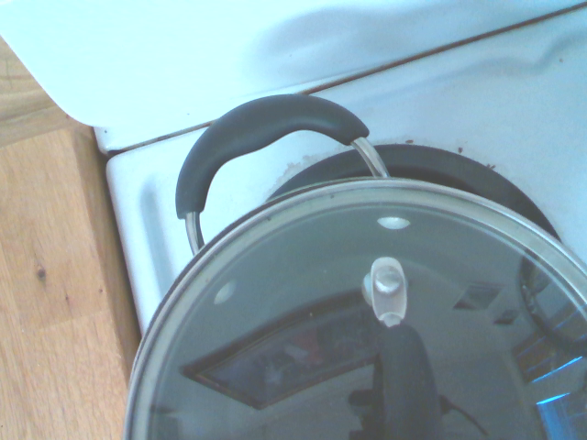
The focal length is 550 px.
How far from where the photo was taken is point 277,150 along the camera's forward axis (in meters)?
0.327

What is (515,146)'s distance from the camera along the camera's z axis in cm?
31.8

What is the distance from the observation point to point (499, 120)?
32.1 centimetres

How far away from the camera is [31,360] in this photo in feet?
0.986

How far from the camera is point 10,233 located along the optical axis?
0.304 meters

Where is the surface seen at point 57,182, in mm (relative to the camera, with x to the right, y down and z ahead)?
(-130, -18, 308)

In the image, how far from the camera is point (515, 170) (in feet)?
1.036

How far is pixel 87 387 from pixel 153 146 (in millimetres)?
136

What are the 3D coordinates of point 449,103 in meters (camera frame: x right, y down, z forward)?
(0.090, -0.065, 0.324)

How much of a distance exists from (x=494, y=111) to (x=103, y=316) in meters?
0.247

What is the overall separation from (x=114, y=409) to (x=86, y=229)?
9.7 cm

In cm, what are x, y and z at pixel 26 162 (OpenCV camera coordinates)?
(-14.9, -2.9, 31.2)

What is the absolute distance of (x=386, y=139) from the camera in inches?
12.73

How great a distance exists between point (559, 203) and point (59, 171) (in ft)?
0.909

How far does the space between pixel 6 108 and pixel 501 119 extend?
0.285m

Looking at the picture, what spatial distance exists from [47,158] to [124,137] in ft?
0.140

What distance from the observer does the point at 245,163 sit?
32.7 cm

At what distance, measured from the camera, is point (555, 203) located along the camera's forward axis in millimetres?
312
